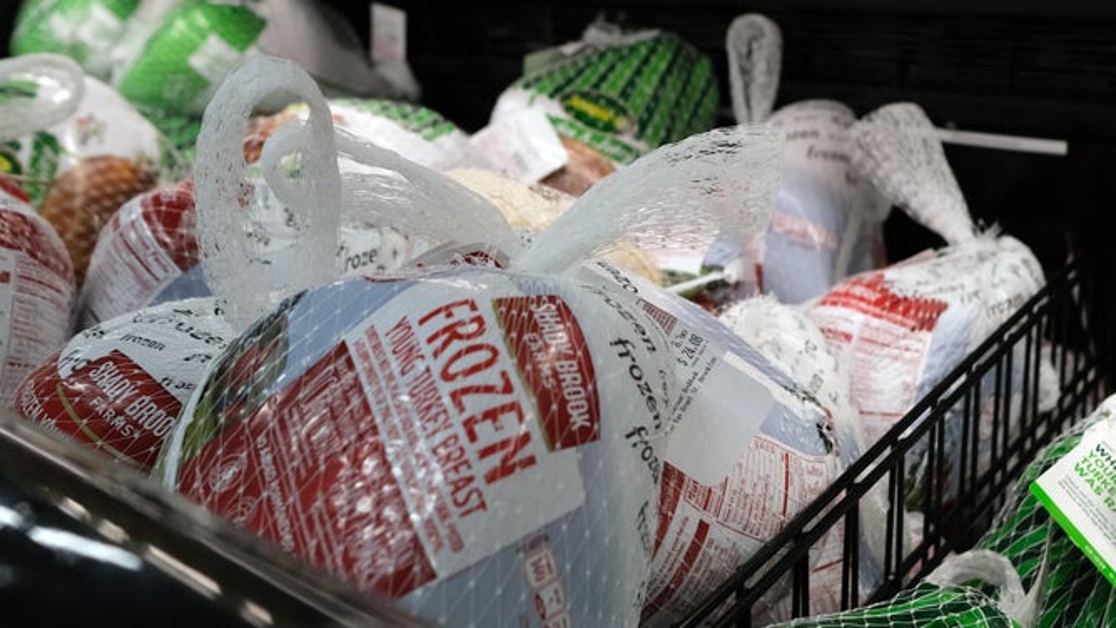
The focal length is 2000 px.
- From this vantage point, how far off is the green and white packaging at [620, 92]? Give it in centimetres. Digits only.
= 168.5
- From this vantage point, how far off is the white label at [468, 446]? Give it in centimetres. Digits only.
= 84.8
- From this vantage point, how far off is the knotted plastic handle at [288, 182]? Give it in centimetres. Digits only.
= 99.4
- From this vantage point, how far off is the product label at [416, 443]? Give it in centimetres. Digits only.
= 85.0
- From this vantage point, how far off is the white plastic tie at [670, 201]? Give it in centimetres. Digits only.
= 98.7
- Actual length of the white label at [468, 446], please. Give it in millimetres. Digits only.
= 115
